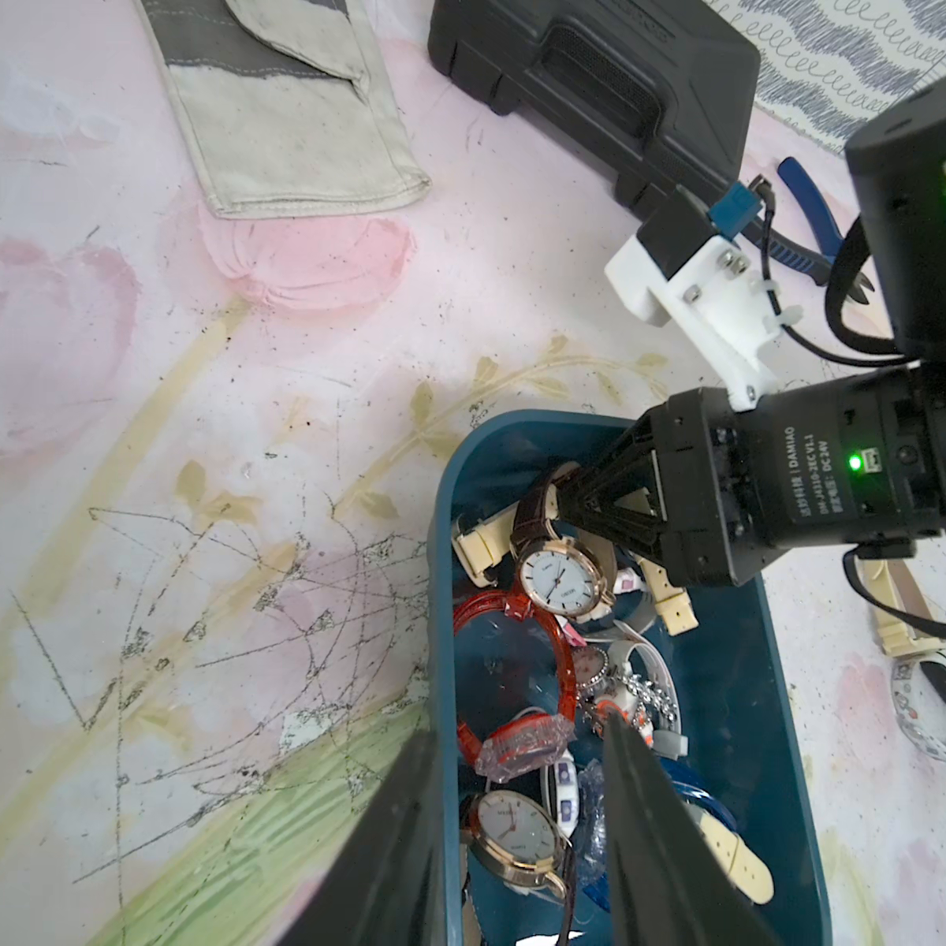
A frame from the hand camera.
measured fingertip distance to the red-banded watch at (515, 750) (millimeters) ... 129
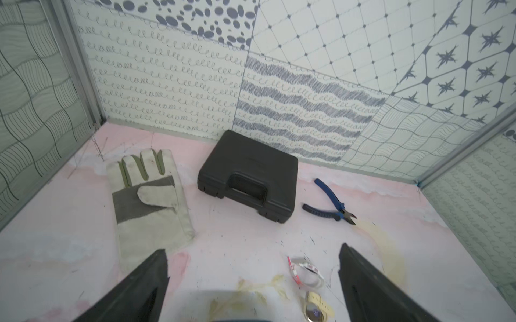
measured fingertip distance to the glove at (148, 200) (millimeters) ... 365
